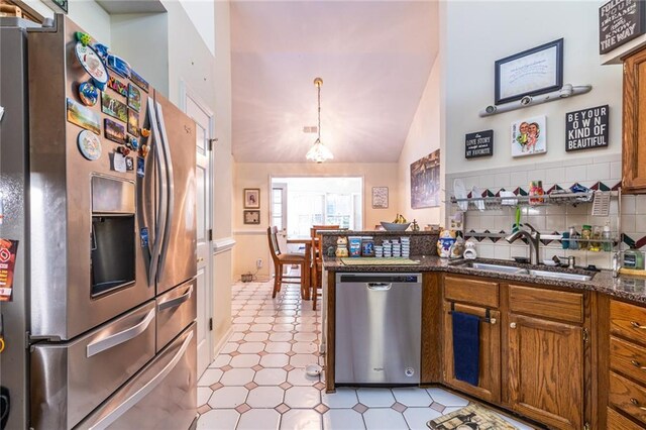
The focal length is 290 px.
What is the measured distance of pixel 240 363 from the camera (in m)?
2.36

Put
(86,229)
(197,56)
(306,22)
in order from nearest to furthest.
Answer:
1. (86,229)
2. (197,56)
3. (306,22)

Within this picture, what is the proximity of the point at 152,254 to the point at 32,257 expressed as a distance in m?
0.39

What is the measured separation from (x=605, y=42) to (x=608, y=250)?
3.88 ft

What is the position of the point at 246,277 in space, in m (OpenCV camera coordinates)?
(-1.37, 1.12, 5.28)

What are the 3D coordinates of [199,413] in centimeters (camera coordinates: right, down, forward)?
(-75, 121, 179)

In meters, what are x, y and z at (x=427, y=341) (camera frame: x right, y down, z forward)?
(0.71, 0.86, 1.99)

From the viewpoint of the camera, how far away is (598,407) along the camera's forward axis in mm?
1428

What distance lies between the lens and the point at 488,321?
5.80 feet

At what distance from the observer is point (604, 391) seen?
1402 mm

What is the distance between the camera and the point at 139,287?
1.09m

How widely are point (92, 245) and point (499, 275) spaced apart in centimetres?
196

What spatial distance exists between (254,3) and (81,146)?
9.67 feet

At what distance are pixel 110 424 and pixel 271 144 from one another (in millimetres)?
4610

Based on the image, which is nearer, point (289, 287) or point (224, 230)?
point (224, 230)

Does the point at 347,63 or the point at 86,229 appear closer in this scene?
the point at 86,229

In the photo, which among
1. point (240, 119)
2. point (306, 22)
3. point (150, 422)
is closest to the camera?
point (150, 422)

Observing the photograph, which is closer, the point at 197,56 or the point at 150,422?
the point at 150,422

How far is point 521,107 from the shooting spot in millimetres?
2117

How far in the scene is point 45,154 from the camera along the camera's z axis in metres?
0.78

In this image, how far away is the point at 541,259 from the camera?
2.04 m

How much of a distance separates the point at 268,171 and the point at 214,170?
3.09m

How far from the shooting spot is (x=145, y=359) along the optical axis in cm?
112
